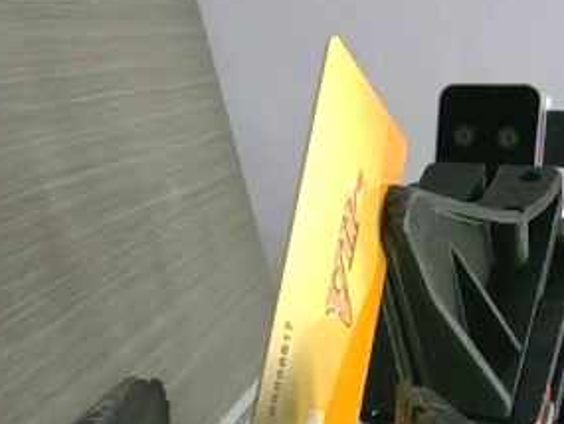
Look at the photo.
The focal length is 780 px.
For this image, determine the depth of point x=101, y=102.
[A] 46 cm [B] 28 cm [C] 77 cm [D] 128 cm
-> A
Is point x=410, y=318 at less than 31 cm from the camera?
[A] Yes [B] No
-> A
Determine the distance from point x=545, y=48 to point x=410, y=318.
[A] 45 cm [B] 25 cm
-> A
